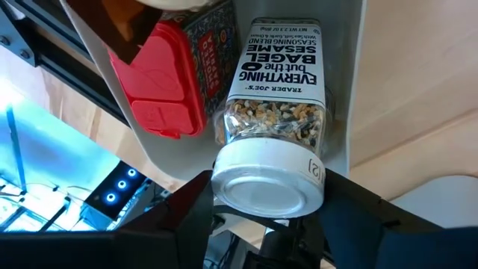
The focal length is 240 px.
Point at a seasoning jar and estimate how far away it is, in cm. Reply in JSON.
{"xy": [269, 170], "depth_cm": 8.4}
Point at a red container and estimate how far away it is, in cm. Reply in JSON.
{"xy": [176, 77], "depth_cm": 12.0}
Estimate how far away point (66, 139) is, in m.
2.14
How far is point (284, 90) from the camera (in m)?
0.11
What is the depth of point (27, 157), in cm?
266.6
